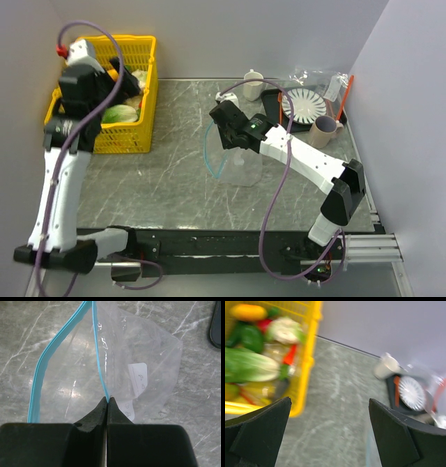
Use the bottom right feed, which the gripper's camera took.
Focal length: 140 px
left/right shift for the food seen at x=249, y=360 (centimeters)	left by 26
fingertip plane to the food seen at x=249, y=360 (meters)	0.24
